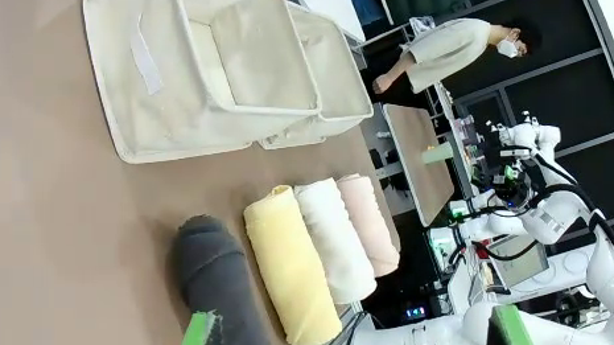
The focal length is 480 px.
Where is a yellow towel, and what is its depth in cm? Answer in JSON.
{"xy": [287, 254], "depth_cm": 62.3}
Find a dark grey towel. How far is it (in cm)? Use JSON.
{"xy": [210, 263], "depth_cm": 46.6}
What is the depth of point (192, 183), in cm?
57.4
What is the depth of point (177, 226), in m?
0.526
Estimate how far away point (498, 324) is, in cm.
12.9
